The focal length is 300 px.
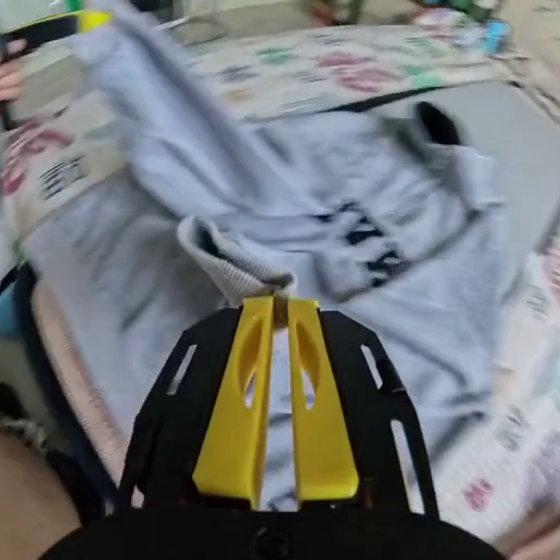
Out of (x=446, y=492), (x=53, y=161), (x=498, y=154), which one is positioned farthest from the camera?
(x=498, y=154)

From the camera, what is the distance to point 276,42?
39.16 inches

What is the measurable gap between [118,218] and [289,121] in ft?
1.56

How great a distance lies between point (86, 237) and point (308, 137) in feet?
1.81

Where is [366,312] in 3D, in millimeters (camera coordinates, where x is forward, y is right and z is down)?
(515, 151, 54)

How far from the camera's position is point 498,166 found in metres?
0.83

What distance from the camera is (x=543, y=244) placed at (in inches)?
28.44

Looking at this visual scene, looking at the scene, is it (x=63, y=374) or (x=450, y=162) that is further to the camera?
(x=450, y=162)

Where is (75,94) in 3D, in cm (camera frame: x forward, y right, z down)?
(73.2, -62.9, -59.5)

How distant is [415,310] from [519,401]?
353 millimetres

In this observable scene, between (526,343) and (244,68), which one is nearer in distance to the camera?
(526,343)

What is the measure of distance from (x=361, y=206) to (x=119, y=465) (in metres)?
0.69

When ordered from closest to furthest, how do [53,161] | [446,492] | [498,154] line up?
1. [446,492]
2. [53,161]
3. [498,154]

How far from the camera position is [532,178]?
848 millimetres

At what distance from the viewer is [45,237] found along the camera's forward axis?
536 mm

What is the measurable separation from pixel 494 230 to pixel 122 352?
87.6cm

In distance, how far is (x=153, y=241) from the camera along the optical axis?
20.82 inches

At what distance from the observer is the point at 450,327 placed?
0.56 m

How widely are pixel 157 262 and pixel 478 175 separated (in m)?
0.81

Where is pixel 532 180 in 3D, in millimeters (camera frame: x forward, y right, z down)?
(843, 896, -377)

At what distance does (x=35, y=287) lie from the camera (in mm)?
517

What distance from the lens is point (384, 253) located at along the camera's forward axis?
0.59m

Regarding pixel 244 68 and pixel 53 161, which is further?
pixel 244 68
